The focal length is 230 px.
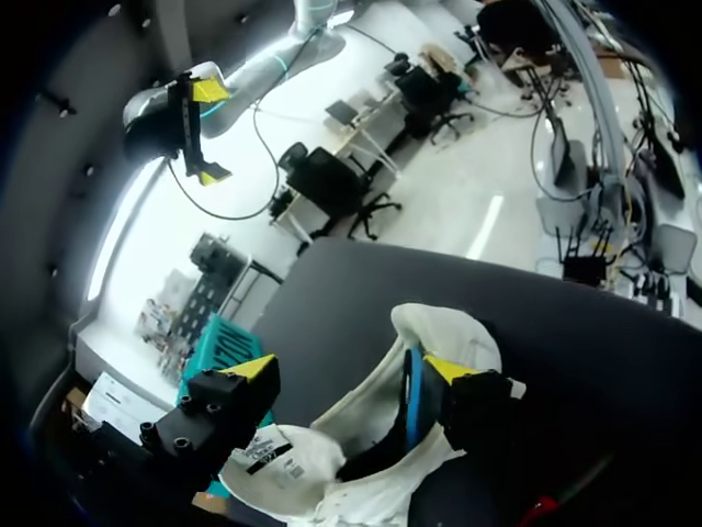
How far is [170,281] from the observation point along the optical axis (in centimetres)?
206.6

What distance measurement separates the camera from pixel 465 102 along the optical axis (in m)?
2.48

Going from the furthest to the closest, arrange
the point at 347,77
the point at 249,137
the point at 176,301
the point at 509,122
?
the point at 347,77, the point at 249,137, the point at 176,301, the point at 509,122

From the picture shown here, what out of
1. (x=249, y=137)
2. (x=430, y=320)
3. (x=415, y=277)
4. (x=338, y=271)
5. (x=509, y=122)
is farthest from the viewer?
(x=249, y=137)

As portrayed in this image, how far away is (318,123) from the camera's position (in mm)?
2793

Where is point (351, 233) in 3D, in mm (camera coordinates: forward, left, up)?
(2464, 4, 389)

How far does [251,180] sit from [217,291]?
1.42m

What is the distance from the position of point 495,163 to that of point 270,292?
2.94 metres

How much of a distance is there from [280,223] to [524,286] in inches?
107.74

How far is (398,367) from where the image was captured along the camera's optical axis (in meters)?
0.15

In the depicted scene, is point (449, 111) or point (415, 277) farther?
point (449, 111)

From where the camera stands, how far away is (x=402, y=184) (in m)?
2.39

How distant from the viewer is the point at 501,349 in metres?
0.17

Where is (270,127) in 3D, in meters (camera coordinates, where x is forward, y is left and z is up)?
(2.552, 1.094, 1.901)

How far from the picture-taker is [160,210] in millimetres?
2152

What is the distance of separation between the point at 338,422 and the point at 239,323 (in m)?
3.18

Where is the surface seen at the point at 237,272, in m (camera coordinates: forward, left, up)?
(2.357, 1.271, -0.034)

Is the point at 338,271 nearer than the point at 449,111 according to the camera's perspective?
Yes

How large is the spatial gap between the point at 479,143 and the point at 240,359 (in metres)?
2.38

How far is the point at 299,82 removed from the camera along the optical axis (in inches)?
100.00

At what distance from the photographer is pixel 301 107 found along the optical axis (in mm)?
2640

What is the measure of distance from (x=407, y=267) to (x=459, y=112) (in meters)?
3.32

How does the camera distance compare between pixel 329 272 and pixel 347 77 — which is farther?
pixel 347 77
